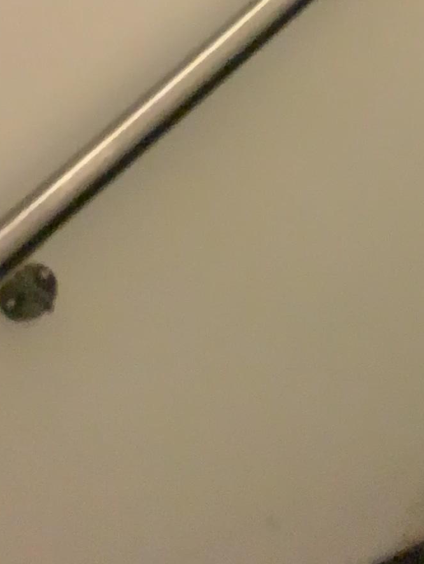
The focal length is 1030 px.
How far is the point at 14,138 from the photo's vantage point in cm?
98

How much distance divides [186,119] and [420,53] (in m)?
0.34

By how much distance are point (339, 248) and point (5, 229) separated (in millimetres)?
463

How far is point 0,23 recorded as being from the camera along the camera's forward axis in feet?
3.05

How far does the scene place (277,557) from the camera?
4.53 feet

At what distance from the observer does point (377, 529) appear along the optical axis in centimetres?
147

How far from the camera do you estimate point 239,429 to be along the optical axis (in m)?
1.26

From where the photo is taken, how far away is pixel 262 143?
1.14m

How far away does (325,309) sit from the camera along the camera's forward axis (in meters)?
1.28

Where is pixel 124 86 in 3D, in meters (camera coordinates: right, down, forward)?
(-0.09, -0.19, 1.02)

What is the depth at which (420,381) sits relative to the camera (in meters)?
1.43

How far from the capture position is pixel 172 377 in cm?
117

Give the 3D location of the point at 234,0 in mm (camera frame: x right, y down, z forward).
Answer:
(23, -294, 1060)

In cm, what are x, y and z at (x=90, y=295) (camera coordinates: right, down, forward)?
(-12, 1, 108)
